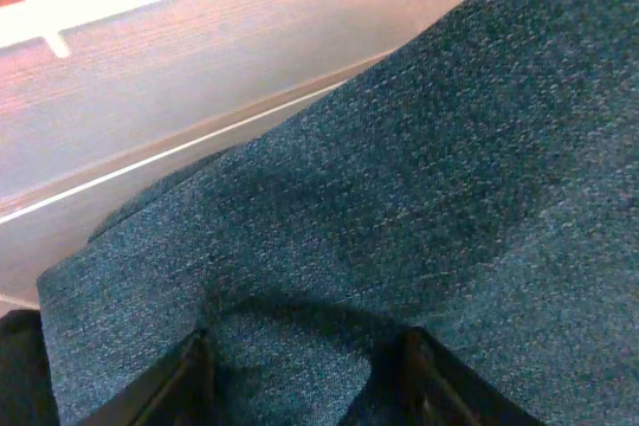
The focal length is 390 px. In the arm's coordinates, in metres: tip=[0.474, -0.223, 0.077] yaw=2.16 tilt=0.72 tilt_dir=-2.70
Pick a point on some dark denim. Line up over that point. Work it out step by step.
Dark denim: at (428, 178)
Spot straight below the gripper: (309, 350)
Error right in the image ≈ 0.026 m
Error up in the image ≈ 0.041 m
Image right, in the arm's axes = (cos(yaw), sin(yaw)) = (cos(2.16), sin(2.16)) = (-0.556, 0.831)
Image up, in the arm's axes = (-sin(yaw), cos(yaw)) = (-0.831, -0.556)
Move = error right × image right + error up × image up = 0.026 × (-0.556, 0.831) + 0.041 × (-0.831, -0.556) = (-0.049, -0.001) m
New position = tip + move = (0.474, -0.223) + (-0.049, -0.001) = (0.425, -0.224) m
Length of the move = √((-0.049)² + (-0.001)²) = 0.049 m
Lined up to begin with (within 0.02 m)? 0.049 ≥ 0.02, so no
